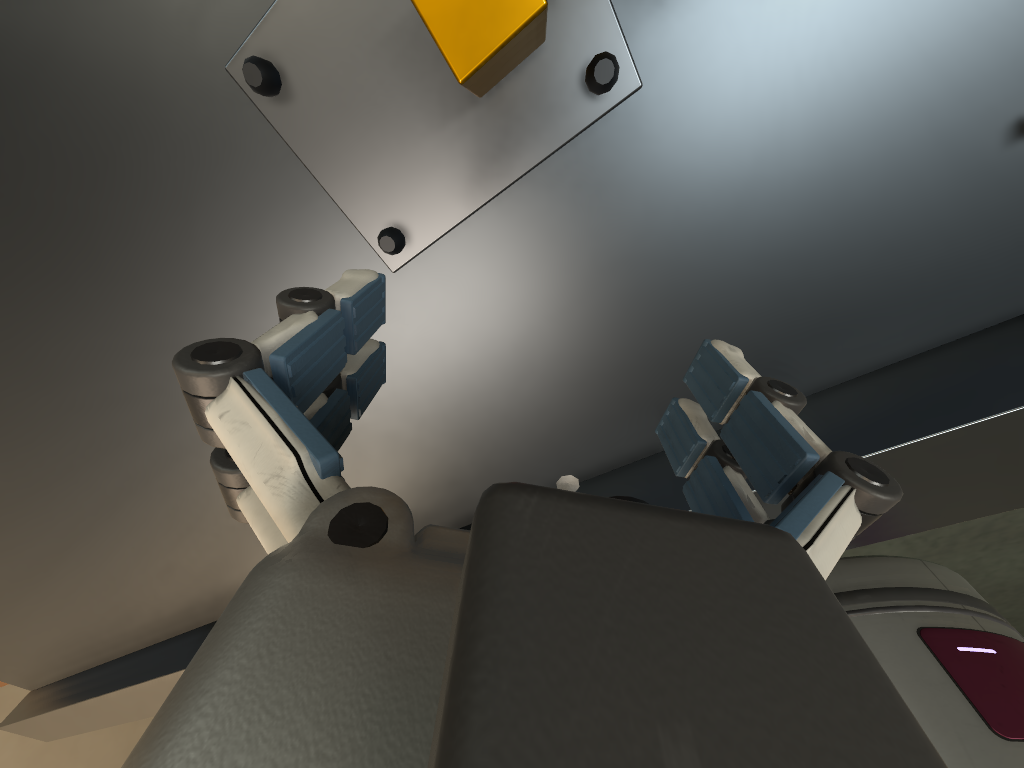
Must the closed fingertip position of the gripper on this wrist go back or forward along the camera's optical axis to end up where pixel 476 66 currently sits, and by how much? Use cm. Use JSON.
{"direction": "forward", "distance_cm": 2.4}

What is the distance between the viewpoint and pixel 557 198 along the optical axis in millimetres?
304

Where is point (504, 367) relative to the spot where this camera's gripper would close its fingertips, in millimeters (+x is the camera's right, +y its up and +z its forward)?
(-18, 8, 248)

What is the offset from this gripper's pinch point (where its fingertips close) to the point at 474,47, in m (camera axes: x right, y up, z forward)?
(-0.027, 0.145, 0.020)

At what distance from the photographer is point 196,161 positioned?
306 millimetres

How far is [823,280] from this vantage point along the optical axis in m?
0.33

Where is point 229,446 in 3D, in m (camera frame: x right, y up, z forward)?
(-0.053, -0.012, 0.069)

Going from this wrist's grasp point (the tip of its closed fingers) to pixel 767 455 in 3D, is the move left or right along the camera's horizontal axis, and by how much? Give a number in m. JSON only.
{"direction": "right", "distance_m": 0.060}

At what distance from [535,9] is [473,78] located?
0.04 meters

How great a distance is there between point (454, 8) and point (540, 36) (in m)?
0.06

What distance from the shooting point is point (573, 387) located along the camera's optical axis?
0.41 meters

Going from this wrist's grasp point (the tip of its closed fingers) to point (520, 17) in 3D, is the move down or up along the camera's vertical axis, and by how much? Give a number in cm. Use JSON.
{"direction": "up", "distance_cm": 15.3}

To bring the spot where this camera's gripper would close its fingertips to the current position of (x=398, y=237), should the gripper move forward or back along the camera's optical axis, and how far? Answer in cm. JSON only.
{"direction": "forward", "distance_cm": 13.3}

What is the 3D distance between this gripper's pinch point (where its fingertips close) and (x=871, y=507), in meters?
0.10

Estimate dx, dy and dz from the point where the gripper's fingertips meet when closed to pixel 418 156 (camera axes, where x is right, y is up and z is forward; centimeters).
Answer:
(-7.5, 15.1, 11.0)

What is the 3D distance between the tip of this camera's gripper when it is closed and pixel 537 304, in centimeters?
21.8

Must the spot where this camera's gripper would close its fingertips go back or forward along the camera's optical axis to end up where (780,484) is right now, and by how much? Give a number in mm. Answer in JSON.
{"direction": "back", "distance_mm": 54}

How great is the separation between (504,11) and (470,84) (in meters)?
0.03

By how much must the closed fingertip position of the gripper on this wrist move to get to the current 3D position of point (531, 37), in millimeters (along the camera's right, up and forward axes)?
(1, 168, 39)

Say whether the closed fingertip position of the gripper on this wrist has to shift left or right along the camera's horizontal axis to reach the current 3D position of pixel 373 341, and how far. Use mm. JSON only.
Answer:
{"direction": "left", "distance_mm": 64}
